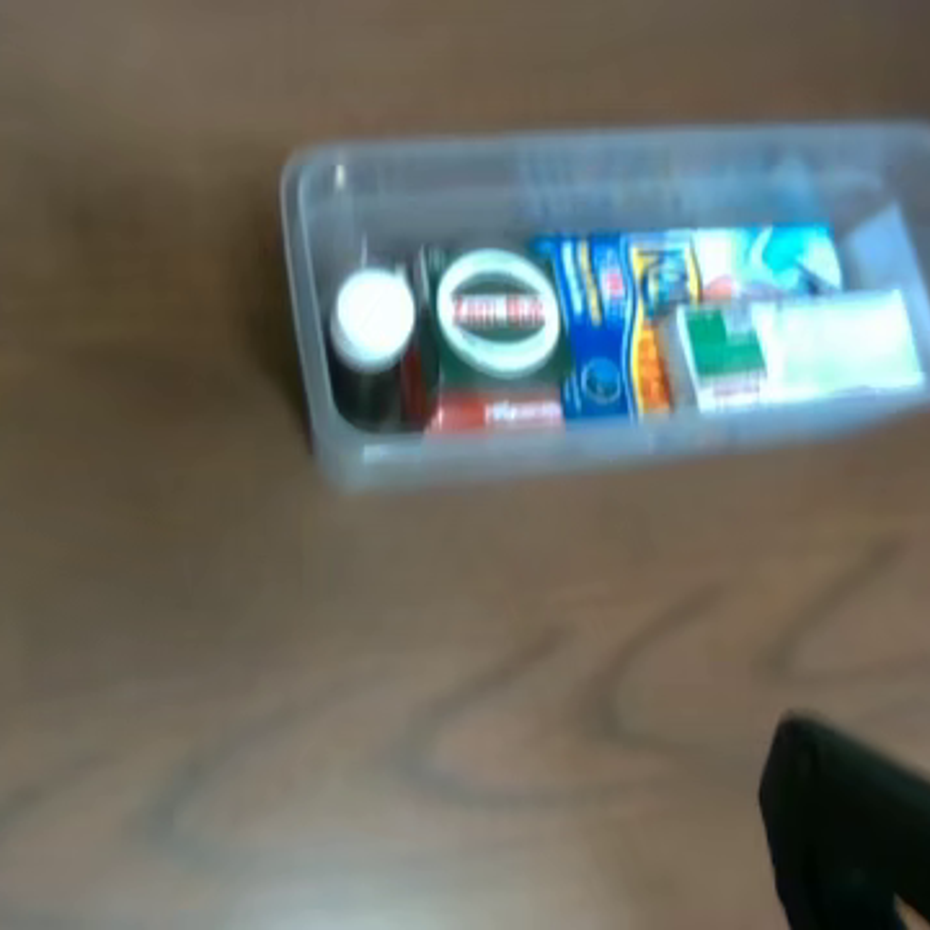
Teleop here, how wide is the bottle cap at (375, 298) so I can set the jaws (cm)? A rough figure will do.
3 cm

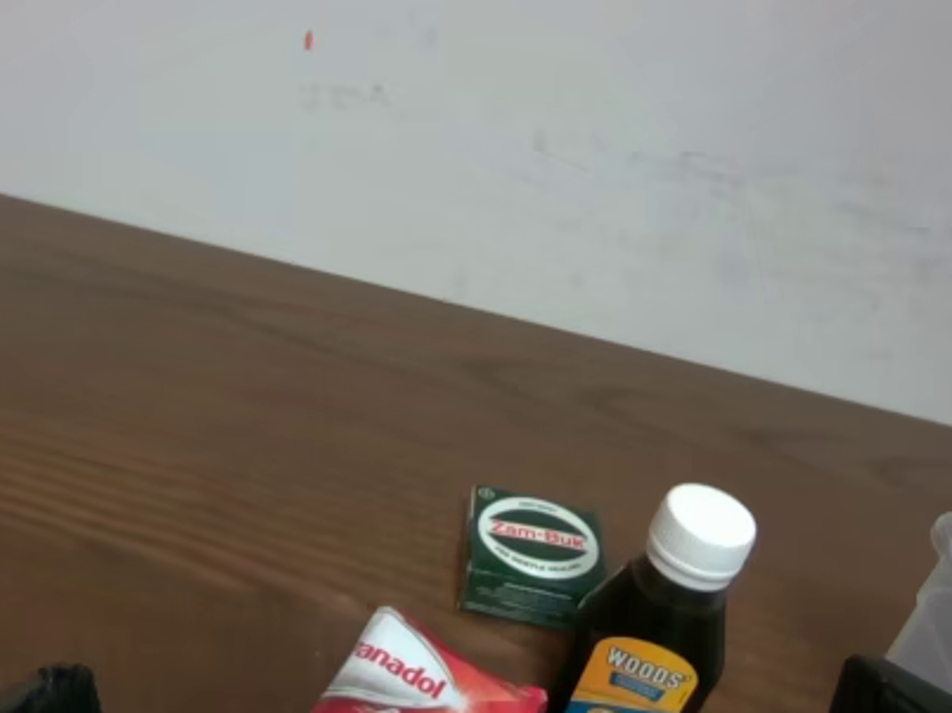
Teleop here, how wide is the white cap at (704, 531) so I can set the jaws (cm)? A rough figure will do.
3 cm

